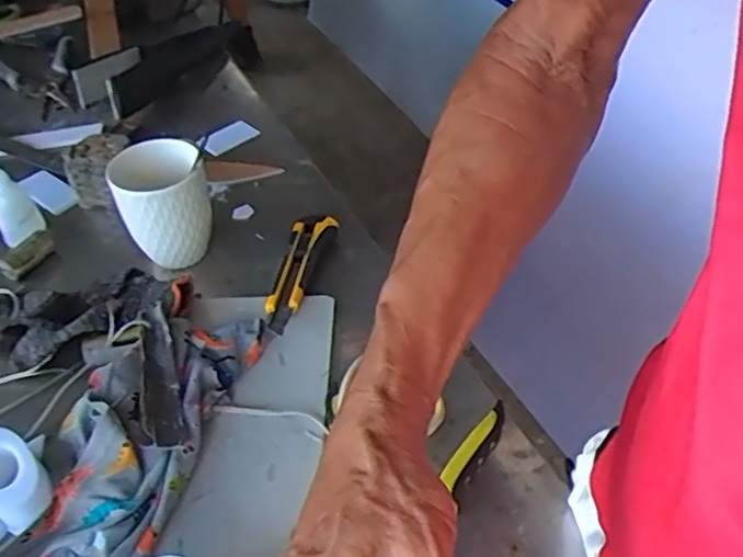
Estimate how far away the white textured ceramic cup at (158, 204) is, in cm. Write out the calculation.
Opposite edges: (160, 138), (160, 267)
Real span: about 12.1 cm
Apparent span = 267 - 138 = 129 px
Focal length: about 680 px
Distance from the camera = focal length * real span / apparent span = 680 * 12.1 / 129 = 63.8 cm
